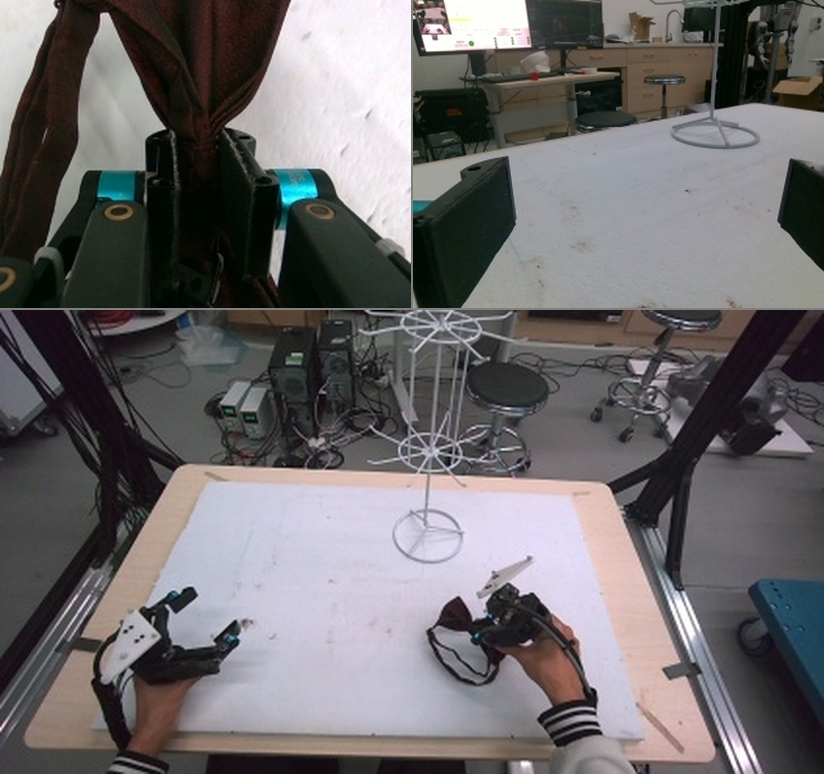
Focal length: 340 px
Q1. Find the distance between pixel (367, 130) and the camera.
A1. Maybe 15.2 centimeters.

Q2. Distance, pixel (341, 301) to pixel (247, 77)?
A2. Looks like 7.2 centimeters.

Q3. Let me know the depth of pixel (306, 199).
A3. It's roughly 7.7 centimeters from the lens.

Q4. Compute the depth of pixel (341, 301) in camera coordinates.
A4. Estimated at 5.3 centimeters.

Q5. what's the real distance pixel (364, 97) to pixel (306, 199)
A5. Estimated: 9.6 centimeters.

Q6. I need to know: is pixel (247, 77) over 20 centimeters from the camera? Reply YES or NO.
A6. NO

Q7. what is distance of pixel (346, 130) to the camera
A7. 15.1 centimeters.

